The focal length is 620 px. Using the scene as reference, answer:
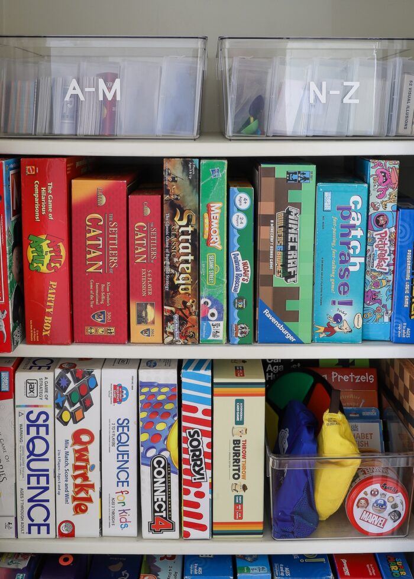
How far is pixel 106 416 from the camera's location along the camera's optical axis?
3.79 feet

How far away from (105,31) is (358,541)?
117 cm

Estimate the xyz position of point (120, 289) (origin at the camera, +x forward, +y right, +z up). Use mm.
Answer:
(1108, -154, 1)

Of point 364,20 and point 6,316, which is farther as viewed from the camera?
point 364,20

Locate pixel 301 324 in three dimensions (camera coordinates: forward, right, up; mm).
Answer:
(1120, 170, -62)

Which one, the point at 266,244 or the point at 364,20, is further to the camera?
the point at 364,20

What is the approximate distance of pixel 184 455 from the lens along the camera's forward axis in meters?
1.16

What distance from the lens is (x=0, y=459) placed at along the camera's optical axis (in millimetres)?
1170

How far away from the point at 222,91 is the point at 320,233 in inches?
11.9

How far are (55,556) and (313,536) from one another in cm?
54

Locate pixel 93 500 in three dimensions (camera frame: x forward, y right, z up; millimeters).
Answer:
(1175, -216, -399)

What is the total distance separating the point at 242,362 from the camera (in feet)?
4.01

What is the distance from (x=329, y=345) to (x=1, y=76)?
2.44 feet

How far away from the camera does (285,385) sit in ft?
4.46

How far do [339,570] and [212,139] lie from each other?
2.88 ft

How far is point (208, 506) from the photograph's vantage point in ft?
3.84

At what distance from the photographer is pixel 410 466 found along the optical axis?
3.79 ft

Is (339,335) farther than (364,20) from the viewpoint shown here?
No

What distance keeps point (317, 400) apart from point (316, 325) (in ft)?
0.85

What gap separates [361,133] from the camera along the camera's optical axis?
3.51ft

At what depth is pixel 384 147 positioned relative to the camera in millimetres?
1058
